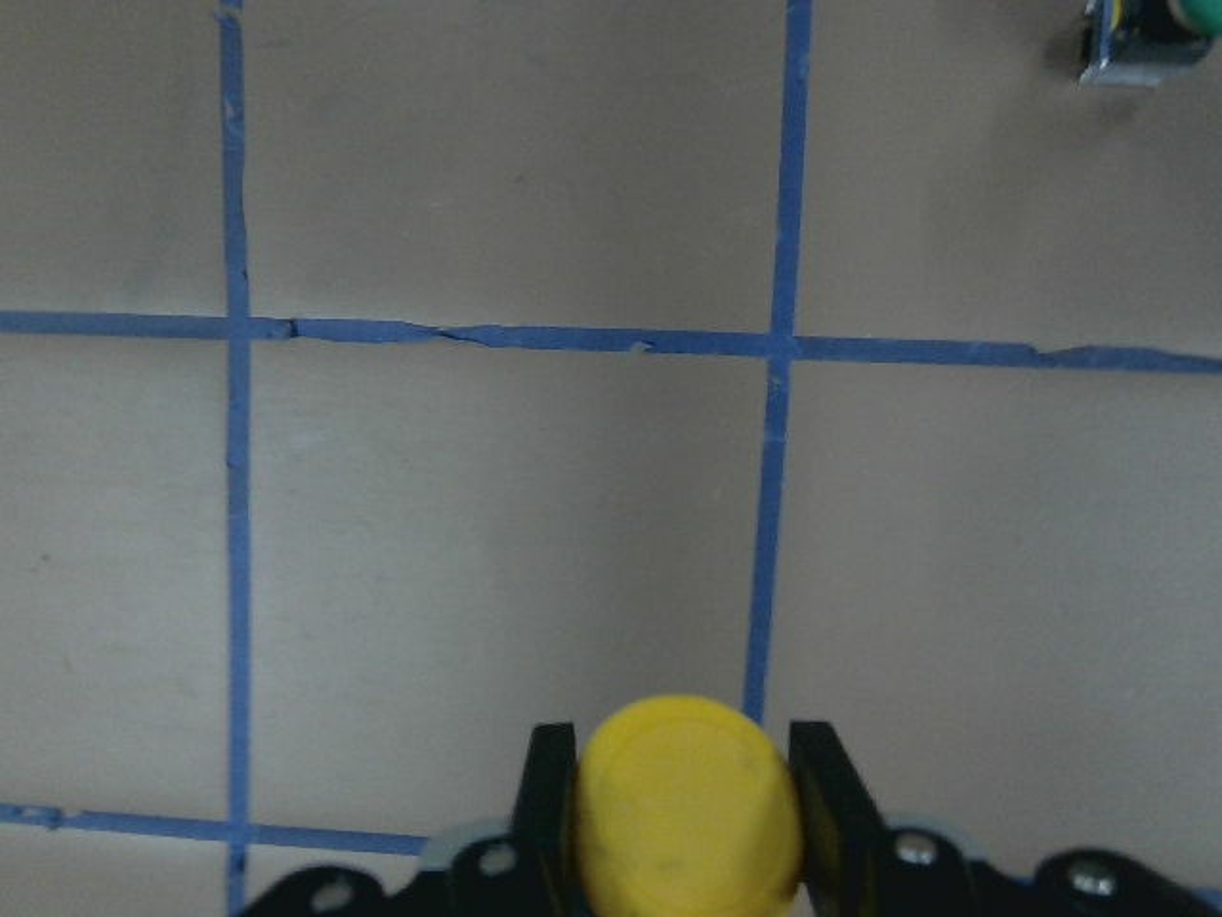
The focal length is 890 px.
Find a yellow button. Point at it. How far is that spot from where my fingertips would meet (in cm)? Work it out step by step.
Where the fingertips would meet: pixel (680, 778), depth ≈ 16.0 cm
Yellow button: pixel (690, 831), depth ≈ 13.2 cm
Ahead = object depth - fingertip depth = 13.2 - 16.0 = -2.8 cm
Right of the fingertips ≈ -0.1 cm
Down from the fingertips ≈ -0.2 cm
Distance = √(ahead² + right² + down²) = √((-2.8)² + (-0.1)² + (-0.2)²) = 2.8 cm
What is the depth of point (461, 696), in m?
0.410
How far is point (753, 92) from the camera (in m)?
0.366
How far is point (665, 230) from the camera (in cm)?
37.6
